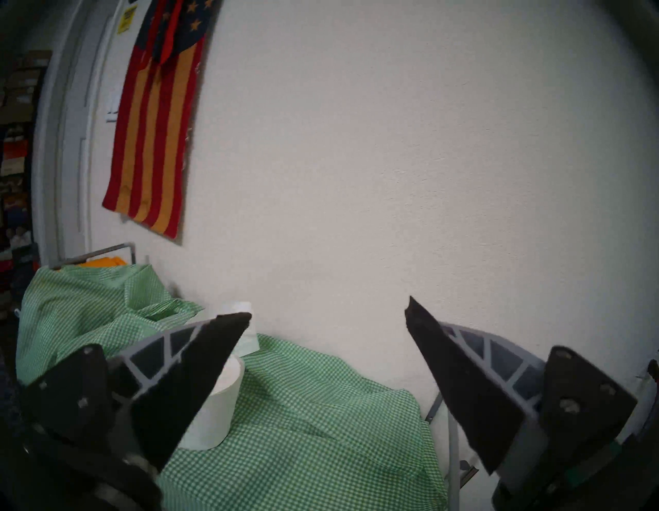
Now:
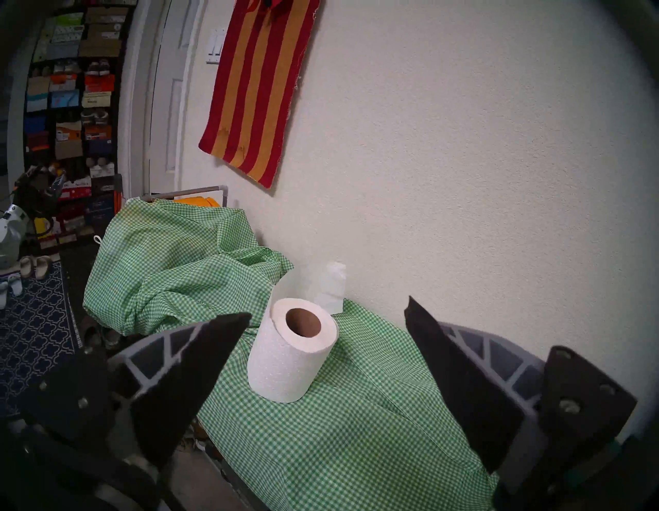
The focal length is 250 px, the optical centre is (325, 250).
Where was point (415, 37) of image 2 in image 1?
[285, 82]
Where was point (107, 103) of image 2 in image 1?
[21, 169]
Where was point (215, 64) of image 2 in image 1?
[114, 122]
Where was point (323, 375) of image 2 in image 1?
[244, 416]
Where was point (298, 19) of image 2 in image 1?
[184, 74]
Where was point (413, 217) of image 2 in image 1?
[311, 245]
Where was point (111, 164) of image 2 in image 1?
[28, 232]
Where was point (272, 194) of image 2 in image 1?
[180, 243]
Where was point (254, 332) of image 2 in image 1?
hidden
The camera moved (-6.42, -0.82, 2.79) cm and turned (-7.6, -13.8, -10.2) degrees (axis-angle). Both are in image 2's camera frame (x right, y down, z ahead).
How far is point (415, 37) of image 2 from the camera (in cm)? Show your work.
Match in image 1: (285, 82)
Lens distortion: too large to triangulate
Depth ≈ 37.6 cm
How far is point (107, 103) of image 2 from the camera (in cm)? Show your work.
Match in image 1: (21, 169)
Lens distortion: too large to triangulate
Depth ≈ 139.2 cm
